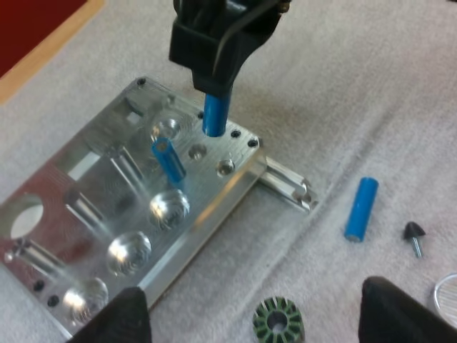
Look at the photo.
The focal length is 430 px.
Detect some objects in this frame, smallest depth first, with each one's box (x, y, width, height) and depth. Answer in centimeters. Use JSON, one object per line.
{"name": "green gear", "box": [253, 297, 52, 46], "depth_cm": 35.8}
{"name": "black thumb screw", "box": [403, 222, 23, 37], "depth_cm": 39.7}
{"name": "metal block with holes", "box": [0, 78, 316, 259], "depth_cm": 41.0}

